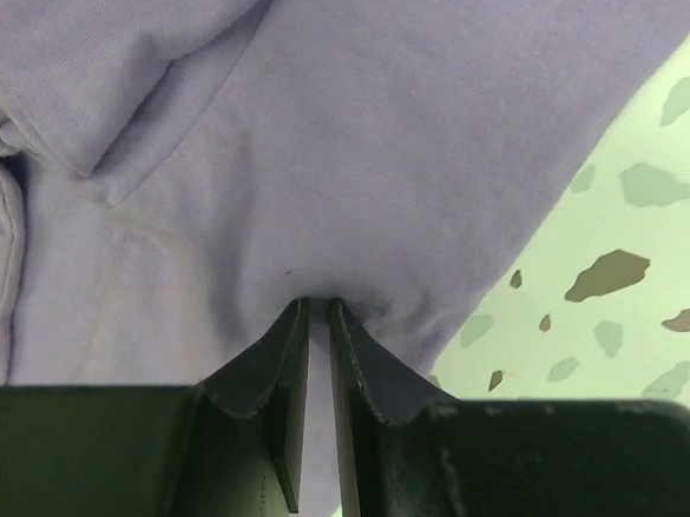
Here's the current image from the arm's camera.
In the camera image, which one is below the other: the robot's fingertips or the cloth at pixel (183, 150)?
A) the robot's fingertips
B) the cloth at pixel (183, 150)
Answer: A
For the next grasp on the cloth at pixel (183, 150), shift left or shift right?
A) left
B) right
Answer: A
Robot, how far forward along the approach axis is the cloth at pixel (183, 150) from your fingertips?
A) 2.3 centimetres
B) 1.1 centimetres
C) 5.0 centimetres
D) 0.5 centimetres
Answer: A
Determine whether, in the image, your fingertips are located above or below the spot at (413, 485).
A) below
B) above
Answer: B
